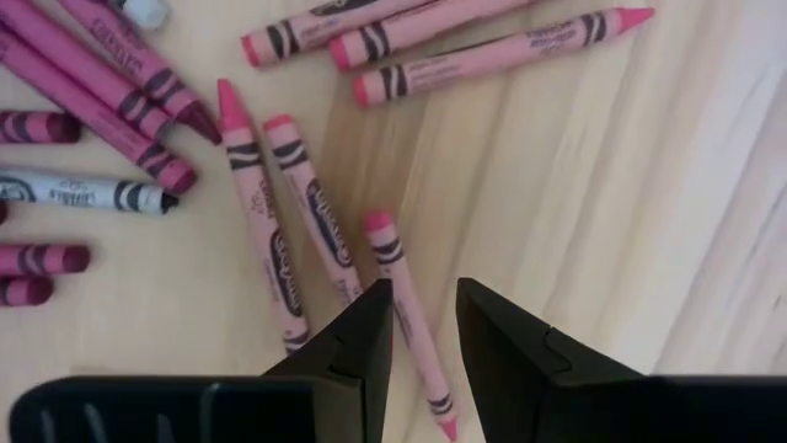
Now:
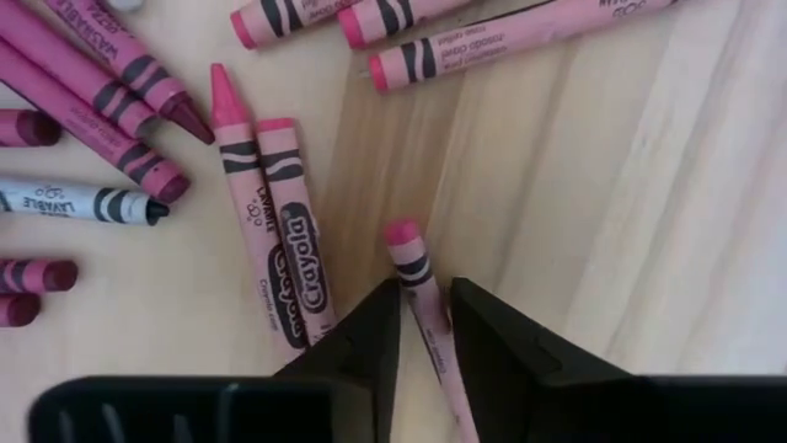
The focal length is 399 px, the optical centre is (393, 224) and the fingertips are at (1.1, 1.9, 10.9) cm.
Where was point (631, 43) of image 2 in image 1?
[555, 75]
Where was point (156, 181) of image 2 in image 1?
[171, 176]
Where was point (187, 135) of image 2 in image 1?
[197, 138]
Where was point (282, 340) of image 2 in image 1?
[283, 309]
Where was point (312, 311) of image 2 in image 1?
[309, 285]
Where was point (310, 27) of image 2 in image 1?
[305, 52]
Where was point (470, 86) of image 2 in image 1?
[433, 105]
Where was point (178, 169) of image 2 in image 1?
[188, 166]
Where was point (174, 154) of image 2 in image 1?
[184, 154]
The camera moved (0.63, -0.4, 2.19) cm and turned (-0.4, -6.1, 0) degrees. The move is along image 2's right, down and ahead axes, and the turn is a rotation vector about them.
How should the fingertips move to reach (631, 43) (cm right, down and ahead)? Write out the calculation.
Same point in image 1: (555, 75)
Lens distortion: small
With the camera's turn undone = (555, 75) rotated by (0.4, 6.1, 0) degrees = (607, 64)
Shift in x = 607 − 631 = -24 px
Pixels from centre = 607 − 393 = 214 px
Depth = (focal length × move right − pixels from centre × move ahead) / shift = (399 × 0.63 − 214 × 2.19) / (-24) = (251.37 − 468.66) / (-24) = -217.29 / (-24) = 9.1 cm
Right of the camera = (x − centre x) × depth / focal length = (631 − 393) × 9.1 / 399 = 5.4 cm
Down from the camera = (y − centre y) × depth / focal length = (43 − 224) × 9.1 / 399 = -4.1 cm
Offset = (right, down, depth) − fingertips = (5.4, -4.1, 9.1) − (1.1, 1.9, 10.9) = (4.3, -6.0, -1.8) cm
Between the fingers? no
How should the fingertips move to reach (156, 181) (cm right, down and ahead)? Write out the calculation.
Same point in image 1: (171, 176)
Lens distortion: small
With the camera's turn undone = (171, 176) rotated by (0.4, 6.1, 0) degrees = (224, 176)
Shift in x = 224 − 156 = 68 px
Pixels from centre = 224 − 393 = -169 px
Depth = (focal length × move right − pixels from centre × move ahead) / shift = (399 × 0.63 − (-169) × 2.19) / 68 = (251.37 − (-370.11)) / 68 = 621.48 / 68 = 9.1 cm
Right of the camera = (x − centre x) × depth / focal length = (156 − 393) × 9.1 / 399 = -5.4 cm
Down from the camera = (y − centre y) × depth / focal length = (181 − 224) × 9.1 / 399 = -1.0 cm
Offset = (right, down, depth) − fingertips = (-5.4, -1.0, 9.1) − (1.1, 1.9, 10.9) = (-6.5, -2.9, -1.8) cm
Between the fingers? no
